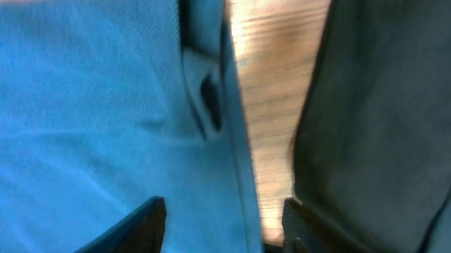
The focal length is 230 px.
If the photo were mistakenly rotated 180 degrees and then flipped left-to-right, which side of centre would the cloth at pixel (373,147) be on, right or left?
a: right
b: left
a
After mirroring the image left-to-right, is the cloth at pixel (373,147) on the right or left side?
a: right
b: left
b
